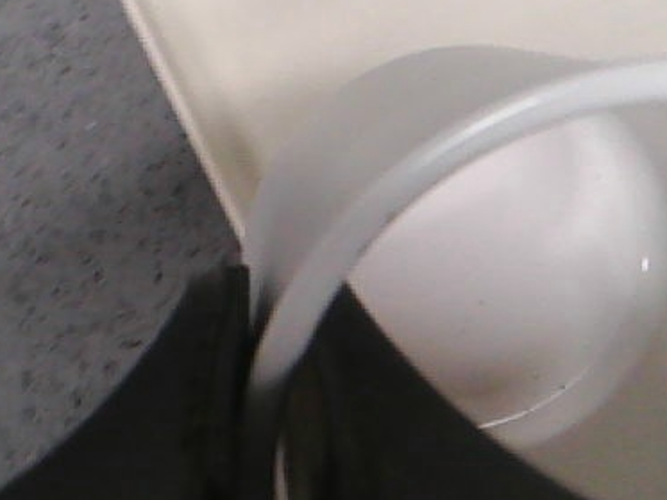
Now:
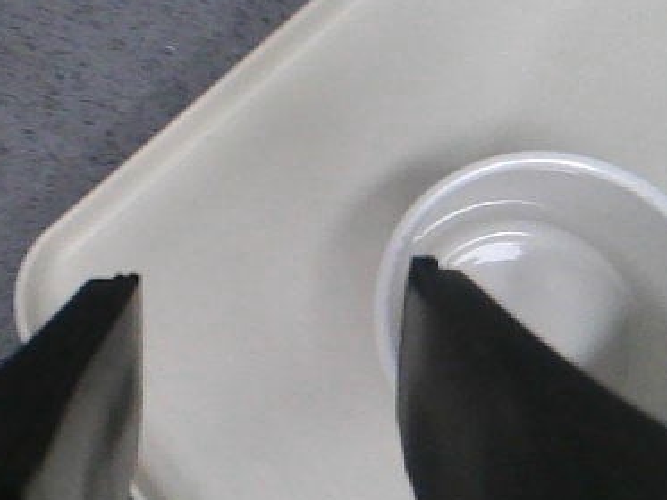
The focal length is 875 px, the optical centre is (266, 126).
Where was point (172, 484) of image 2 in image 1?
[258, 172]
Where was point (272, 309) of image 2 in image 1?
[398, 20]
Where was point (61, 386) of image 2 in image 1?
on the gripper
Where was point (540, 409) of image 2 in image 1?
on the gripper
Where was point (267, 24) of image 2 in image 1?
out of view
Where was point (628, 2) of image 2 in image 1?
out of view
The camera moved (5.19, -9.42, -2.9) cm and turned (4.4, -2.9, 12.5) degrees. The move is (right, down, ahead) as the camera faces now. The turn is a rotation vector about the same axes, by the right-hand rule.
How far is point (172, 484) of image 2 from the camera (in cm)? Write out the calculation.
Match in image 1: (258, 172)
Lens distortion: small
Corrected for the turn = (258, 172) rotated by (-4.4, 2.9, -12.5) degrees = (320, 235)
Shift in y = 235 - 484 = -249 px
Pixels from centre = 235 - 126 = 109 px
Depth = (focal length × move down - pixels from centre × move ahead) / shift = (875 × (-9.42) - 109 × (-2.9)) / (-249) = (-8242.5 - (-316.1)) / (-249) = -7926.4 / (-249) = 31.8 cm
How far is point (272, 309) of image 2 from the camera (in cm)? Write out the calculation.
Match in image 1: (398, 20)
Lens distortion: small
Corrected for the turn = (398, 20) rotated by (-4.4, 2.9, -12.5) degrees = (423, 56)
Shift in y = 56 - 309 = -253 px
Pixels from centre = 56 - 126 = -70 px
Depth = (focal length × move down - pixels from centre × move ahead) / shift = (875 × (-9.42) - (-70) × (-2.9)) / (-253) = (-8242.5 - 203) / (-253) = -8445.5 / (-253) = 33.4 cm
